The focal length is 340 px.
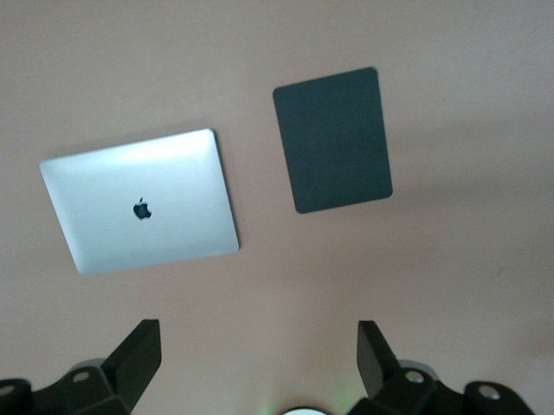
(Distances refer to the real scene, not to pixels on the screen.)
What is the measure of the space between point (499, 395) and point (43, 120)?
66.8 cm

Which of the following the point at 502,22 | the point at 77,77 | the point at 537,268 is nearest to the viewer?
the point at 502,22

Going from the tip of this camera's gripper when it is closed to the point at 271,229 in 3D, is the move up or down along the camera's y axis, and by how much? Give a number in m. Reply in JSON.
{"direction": "up", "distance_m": 0.031}

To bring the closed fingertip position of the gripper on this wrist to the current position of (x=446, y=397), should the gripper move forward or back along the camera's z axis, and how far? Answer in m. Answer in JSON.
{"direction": "back", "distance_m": 0.062}

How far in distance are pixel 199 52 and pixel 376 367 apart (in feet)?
1.692

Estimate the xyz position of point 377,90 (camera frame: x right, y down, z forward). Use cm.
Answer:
(15.1, -18.7, 51.5)

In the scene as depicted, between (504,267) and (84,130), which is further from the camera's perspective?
(504,267)

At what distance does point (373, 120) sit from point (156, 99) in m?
0.346

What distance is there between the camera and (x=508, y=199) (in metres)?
0.554

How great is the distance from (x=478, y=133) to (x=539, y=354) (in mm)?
446

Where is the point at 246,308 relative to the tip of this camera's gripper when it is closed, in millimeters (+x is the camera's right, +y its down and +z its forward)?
(-52, 119, 461)

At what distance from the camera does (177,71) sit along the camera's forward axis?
0.518 m

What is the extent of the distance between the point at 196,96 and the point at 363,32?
270 mm

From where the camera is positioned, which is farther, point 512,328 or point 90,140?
point 512,328

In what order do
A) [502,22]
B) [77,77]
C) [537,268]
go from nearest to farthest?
[502,22] → [77,77] → [537,268]

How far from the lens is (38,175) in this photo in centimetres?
57.0

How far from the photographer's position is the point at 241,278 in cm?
61.0

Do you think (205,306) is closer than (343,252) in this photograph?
No

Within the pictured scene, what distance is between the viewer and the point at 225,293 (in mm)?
618

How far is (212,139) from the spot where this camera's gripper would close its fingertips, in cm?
42.1

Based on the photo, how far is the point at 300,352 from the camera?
2.125 feet

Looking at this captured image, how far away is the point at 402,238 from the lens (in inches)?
22.78

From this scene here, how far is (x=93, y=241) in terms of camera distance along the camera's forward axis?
23.29 inches

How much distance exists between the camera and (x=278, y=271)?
603mm

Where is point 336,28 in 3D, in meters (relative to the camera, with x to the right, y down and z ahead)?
(0.084, -0.272, 0.495)

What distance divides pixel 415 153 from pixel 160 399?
0.690m

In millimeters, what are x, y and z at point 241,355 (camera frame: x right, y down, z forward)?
(-76, 283, 655)
